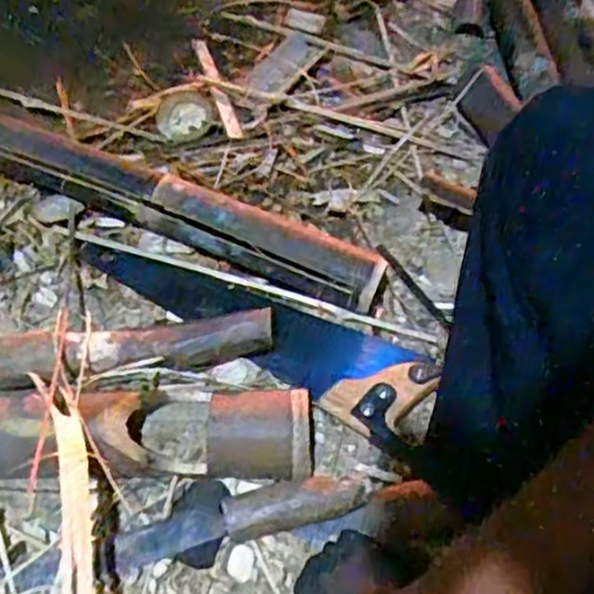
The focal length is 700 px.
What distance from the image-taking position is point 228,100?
891 millimetres

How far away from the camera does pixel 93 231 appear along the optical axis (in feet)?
2.573

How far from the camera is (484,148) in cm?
92.9

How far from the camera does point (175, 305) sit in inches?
29.73

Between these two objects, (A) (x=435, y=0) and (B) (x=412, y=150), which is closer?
(B) (x=412, y=150)

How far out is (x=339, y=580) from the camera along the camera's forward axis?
612 millimetres

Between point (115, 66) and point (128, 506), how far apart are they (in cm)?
58.4

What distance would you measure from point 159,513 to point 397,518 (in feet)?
0.686

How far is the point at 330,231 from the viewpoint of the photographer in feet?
2.761

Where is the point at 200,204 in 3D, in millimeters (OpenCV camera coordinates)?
(-103, -99, 743)

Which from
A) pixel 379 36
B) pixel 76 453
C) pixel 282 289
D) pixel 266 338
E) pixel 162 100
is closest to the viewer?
pixel 76 453

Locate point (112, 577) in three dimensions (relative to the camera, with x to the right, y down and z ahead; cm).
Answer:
(-15.4, 23.4, 59.7)

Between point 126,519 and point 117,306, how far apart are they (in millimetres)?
227

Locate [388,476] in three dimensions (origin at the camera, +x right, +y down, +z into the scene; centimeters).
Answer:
(8.6, 16.7, 66.3)

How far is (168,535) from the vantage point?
24.24 inches

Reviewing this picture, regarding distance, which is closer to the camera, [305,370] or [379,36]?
[305,370]

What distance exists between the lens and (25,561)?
0.595 m

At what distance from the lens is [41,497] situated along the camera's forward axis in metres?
0.637

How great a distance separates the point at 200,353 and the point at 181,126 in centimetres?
33.6

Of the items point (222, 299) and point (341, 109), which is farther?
point (341, 109)

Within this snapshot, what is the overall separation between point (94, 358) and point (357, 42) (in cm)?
61.5

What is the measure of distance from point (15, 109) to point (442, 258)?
22.73 inches

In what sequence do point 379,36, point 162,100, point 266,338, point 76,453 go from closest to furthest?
point 76,453, point 266,338, point 162,100, point 379,36
